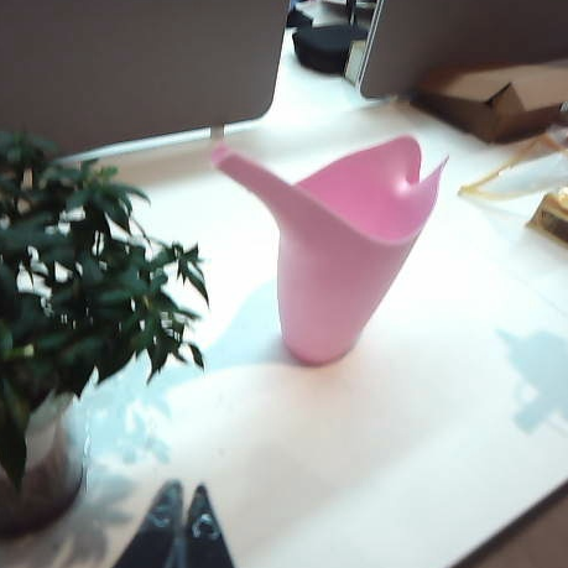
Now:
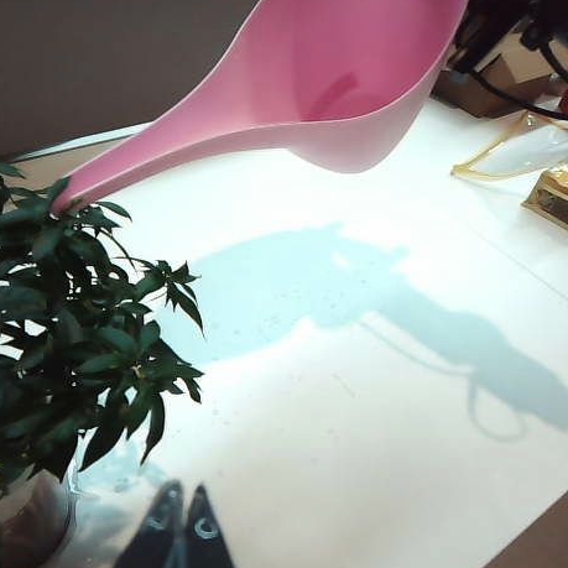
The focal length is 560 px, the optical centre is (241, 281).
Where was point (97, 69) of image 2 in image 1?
[127, 86]
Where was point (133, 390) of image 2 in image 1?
[142, 322]
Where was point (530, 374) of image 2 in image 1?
[524, 379]
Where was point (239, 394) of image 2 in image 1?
[244, 382]
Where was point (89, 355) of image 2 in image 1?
[108, 291]
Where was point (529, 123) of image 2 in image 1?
[538, 150]
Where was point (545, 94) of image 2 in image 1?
[555, 124]
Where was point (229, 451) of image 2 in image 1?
[231, 432]
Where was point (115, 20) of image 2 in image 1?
[146, 41]
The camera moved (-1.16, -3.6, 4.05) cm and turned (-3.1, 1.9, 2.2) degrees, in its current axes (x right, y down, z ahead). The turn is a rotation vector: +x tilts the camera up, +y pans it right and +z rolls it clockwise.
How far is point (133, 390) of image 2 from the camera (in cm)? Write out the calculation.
In image 1: (142, 322)
Lens distortion: small
With the camera's turn undone = (142, 322) rotated by (3.1, -1.9, -2.2) degrees = (124, 296)
Parallax in y = 296 - 390 = -94 px
Pixels from centre = 296 - 281 = 15 px
Depth = (focal length · move down - pixels from centre · move ahead) / parallax = (560 · (-3.6) - 15 · 4.05) / (-94) = (-2016 - 60.75) / (-94) = -2076.75 / (-94) = 22.1 cm
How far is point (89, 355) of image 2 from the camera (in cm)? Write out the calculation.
In image 1: (108, 291)
Lens distortion: small
With the camera's turn undone = (108, 291) rotated by (3.1, -1.9, -2.2) degrees = (88, 266)
Parallax in y = 266 - 355 = -89 px
Pixels from centre = 266 - 281 = -15 px
Depth = (focal length · move down - pixels from centre · move ahead) / parallax = (560 · (-3.6) - (-15) · 4.05) / (-89) = (-2016 - (-60.75)) / (-89) = -1955.25 / (-89) = 22.0 cm
